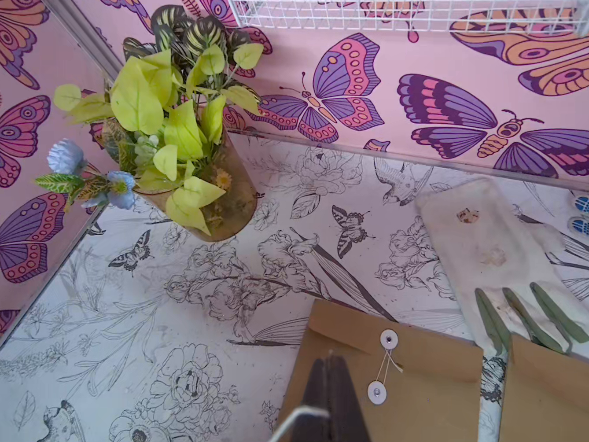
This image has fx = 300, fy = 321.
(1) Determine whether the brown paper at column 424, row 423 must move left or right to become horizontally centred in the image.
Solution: left
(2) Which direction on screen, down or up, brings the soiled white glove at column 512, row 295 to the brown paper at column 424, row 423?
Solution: down
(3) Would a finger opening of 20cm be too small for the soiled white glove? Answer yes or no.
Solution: no
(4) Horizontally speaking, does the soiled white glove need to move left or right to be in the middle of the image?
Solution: left
